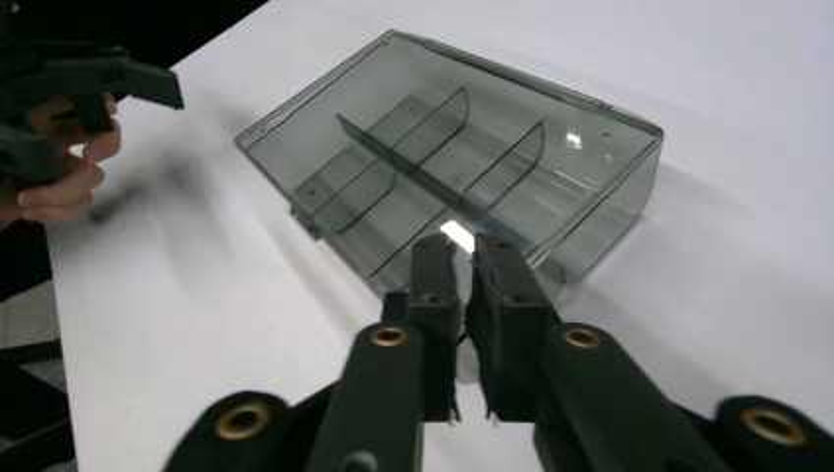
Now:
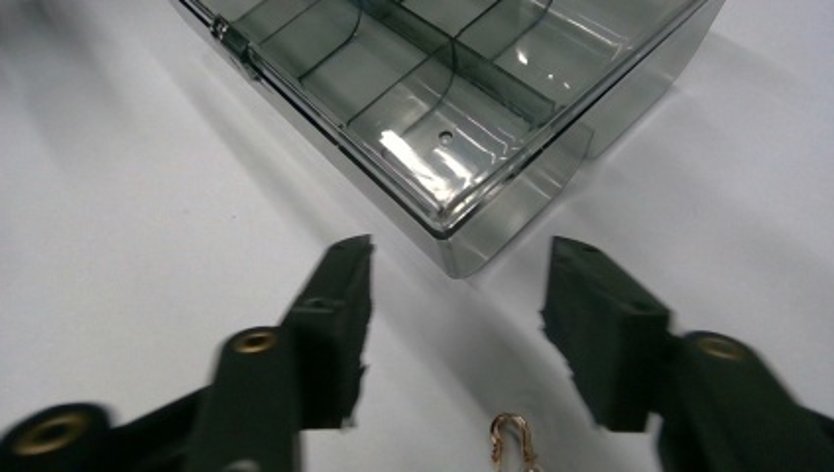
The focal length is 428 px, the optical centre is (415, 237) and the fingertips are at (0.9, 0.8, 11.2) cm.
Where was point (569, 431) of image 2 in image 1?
out of view
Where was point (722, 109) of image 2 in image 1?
[685, 233]
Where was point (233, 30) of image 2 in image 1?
[302, 210]
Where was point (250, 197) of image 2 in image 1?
[316, 318]
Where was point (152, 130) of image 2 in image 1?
[247, 266]
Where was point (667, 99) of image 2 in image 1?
[638, 226]
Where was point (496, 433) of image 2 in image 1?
out of view
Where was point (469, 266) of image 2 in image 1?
[469, 373]
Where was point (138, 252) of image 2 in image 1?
[235, 362]
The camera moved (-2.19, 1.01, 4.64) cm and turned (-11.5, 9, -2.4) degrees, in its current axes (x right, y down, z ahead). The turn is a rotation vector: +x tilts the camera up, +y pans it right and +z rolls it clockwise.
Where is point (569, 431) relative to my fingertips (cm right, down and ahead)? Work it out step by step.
Same point in image 1: out of view, so can't triangulate
Depth by eye ≈ 12.1 cm
Right of the camera = (x - centre x) * depth / focal length = (569 - 415) * 12.1 / 428 = 4.4 cm
Down from the camera = (y - centre y) * depth / focal length = (431 - 237) * 12.1 / 428 = 5.5 cm
From the fingertips = (right, down, depth) - fingertips = (4.4, 5.5, 12.1) - (0.9, 0.8, 11.2) = (3.5, 4.7, 0.9) cm
Between the fingers? no
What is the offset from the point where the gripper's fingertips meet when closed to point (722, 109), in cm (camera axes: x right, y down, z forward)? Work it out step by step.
Same point in image 1: (685, 233)
Lens distortion: small
Corrected for the turn = (685, 233) rotated by (11.5, -9, 2.4) degrees = (604, 159)
Shift in x = 604 - 722 = -118 px
Pixels from centre = 604 - 415 = 189 px
Depth = (focal length * move right - pixels from centre * move ahead) / shift = (428 * (-2.19) - 189 * 4.64) / (-118) = (-937.32 - 876.96) / (-118) = -1814.28 / (-118) = 15.4 cm
Right of the camera = (x - centre x) * depth / focal length = (722 - 415) * 15.4 / 428 = 11.0 cm
Down from the camera = (y - centre y) * depth / focal length = (109 - 237) * 15.4 / 428 = -4.6 cm
From the fingertips = (right, down, depth) - fingertips = (11.0, -4.6, 15.4) - (0.9, 0.8, 11.2) = (10.1, -5.4, 4.2) cm
Between the fingers? no
